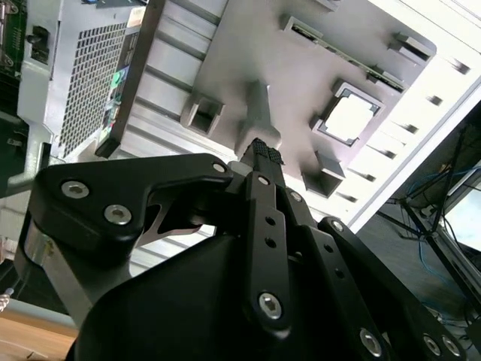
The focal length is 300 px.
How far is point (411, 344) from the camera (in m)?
0.077
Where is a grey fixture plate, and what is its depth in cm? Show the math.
Pixel: (249, 50)
Edge pixels: (215, 37), (388, 113)
Size in the image = √((388 - 215)² + (113 - 37)²) = 189 px
Physical size ≈ 21.5 cm
Depth = focal length × physical size / size in the image = 300 × 21.5 / 189 = 34.1 cm
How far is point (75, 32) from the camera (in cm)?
18.2
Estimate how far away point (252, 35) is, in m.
0.311
